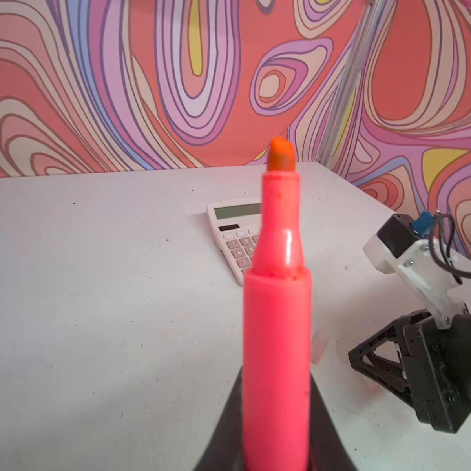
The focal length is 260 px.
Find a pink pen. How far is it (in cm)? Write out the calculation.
Pixel: (278, 277)
Edges: (243, 303), (311, 305)
Apparent span = √((311 − 243)² + (305 − 303)²) = 68 px
Actual span ≈ 1.5 cm
Depth = focal length × actual span ÷ apparent span = 260 × 1.5 ÷ 68 = 5.7 cm
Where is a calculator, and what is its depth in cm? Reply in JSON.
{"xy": [234, 216], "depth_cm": 42.5}
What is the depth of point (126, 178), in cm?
49.5
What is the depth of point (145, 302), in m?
0.30
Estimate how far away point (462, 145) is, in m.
0.60
